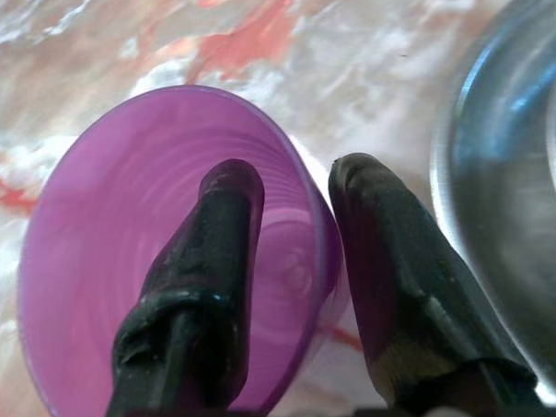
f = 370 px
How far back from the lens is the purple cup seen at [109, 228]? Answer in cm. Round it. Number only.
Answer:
14
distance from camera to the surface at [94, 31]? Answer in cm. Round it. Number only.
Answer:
28
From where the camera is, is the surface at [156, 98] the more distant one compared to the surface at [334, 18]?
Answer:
no
